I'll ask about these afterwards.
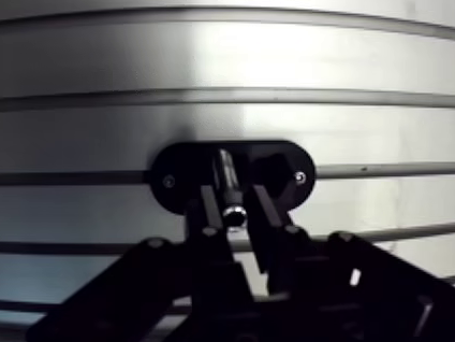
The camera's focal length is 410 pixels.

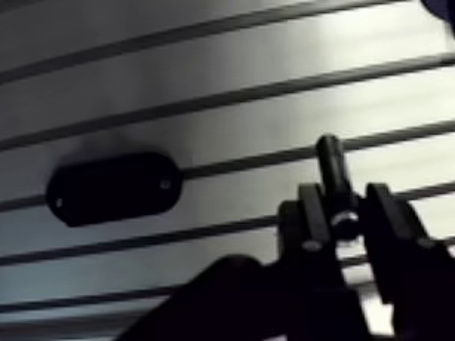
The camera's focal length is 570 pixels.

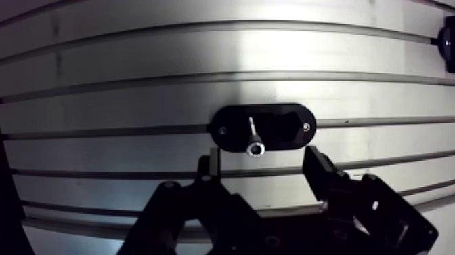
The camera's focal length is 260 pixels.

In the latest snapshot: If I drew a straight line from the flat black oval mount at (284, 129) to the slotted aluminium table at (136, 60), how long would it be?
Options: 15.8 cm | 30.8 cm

15.8 cm

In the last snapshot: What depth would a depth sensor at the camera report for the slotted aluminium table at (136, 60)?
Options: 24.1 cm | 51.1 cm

24.1 cm

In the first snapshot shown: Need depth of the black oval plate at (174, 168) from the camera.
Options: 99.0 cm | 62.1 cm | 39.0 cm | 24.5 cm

24.5 cm

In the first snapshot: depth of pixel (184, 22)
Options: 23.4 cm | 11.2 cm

23.4 cm

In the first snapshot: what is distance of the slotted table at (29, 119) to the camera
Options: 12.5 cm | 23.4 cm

23.4 cm

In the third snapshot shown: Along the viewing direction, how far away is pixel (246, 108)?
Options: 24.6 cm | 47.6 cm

24.6 cm

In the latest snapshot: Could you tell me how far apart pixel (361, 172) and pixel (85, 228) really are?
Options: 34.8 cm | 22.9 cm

34.8 cm

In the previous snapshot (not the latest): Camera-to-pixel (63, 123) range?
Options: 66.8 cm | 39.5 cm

39.5 cm

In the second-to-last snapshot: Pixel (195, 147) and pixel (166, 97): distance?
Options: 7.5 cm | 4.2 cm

4.2 cm

